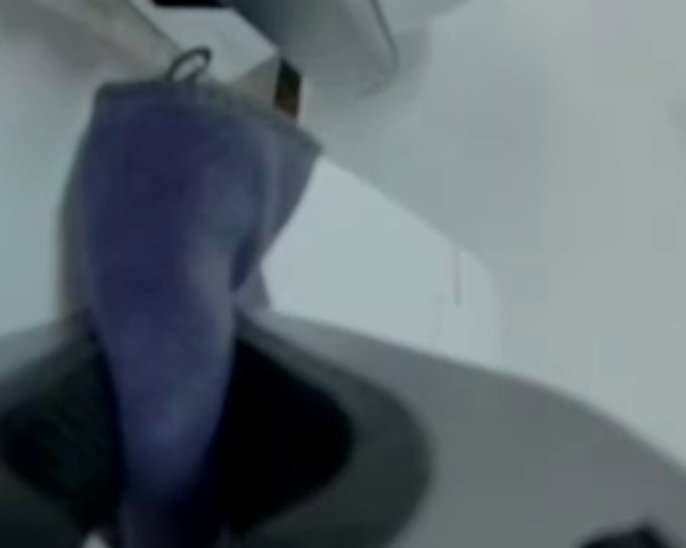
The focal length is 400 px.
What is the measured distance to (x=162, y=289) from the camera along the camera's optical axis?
0.284ft

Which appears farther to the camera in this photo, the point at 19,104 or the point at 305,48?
the point at 305,48

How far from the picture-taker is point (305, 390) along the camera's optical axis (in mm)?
87

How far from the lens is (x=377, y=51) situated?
10.7 centimetres

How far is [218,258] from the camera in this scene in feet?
0.293

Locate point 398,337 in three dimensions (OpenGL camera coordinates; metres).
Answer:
(0.032, -0.037, -0.258)

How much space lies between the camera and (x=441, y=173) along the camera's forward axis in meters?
0.720

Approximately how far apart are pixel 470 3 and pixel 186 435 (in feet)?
3.086

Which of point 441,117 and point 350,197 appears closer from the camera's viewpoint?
point 350,197

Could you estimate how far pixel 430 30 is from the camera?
80.0 cm

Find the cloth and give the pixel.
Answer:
(168, 239)

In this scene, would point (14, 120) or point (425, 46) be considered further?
point (425, 46)

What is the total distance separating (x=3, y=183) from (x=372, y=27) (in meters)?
0.107

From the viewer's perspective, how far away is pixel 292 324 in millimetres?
111

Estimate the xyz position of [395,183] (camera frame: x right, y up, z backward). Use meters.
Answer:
(0.100, 0.157, -0.757)

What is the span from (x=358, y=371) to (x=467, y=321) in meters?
0.302

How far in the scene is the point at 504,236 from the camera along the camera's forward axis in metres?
0.643

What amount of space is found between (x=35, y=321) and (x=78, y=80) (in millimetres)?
71
